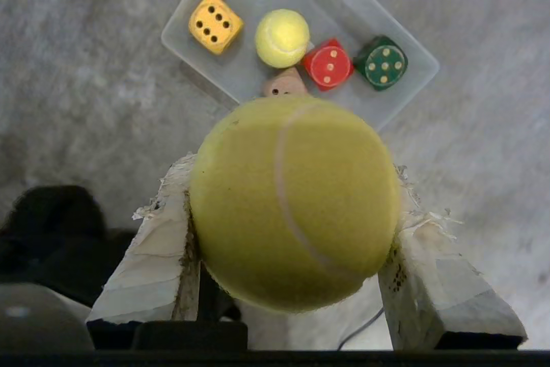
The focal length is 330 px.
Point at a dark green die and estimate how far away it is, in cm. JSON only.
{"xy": [380, 62], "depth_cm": 37.6}
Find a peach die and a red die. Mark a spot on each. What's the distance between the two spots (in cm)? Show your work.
Peach die: at (284, 84), depth: about 38.9 cm
Red die: at (327, 64), depth: about 37.9 cm
Gap across the image: about 5.3 cm
Depth gap = 38.9 - 37.9 = 1.0 cm
Total distance = sqrt(gap across the image^2 + depth gap^2) = sqrt(5.3^2 + 1.0^2) = 5.4 cm
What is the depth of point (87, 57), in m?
0.440
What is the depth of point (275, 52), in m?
0.370
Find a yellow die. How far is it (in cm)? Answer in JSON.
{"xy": [215, 25], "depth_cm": 36.6}
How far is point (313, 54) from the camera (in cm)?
37.8
